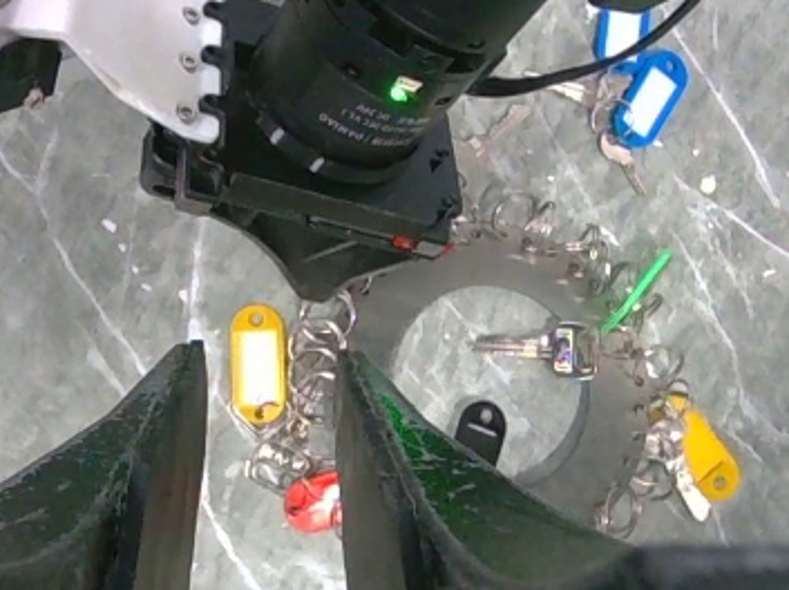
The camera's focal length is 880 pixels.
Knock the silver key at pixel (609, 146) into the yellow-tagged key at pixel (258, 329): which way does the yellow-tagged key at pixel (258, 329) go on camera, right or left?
left

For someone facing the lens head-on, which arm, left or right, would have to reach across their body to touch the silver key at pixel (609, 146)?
right

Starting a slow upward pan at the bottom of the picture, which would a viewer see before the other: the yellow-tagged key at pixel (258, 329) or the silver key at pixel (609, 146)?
the yellow-tagged key

